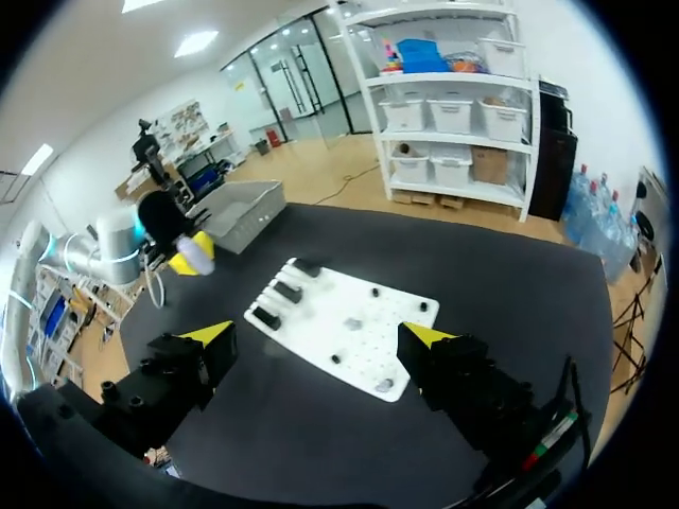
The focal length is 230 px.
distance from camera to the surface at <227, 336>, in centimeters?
Roughly 9.4 cm.
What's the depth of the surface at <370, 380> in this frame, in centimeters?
Somewhere near 24.7 cm.
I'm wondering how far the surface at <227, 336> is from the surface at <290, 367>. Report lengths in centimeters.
Close to 24.5 cm.
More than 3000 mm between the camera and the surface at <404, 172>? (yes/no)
No
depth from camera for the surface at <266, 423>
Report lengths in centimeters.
The depth is 23.7 cm.
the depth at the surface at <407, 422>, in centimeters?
19.4 cm, roughly.
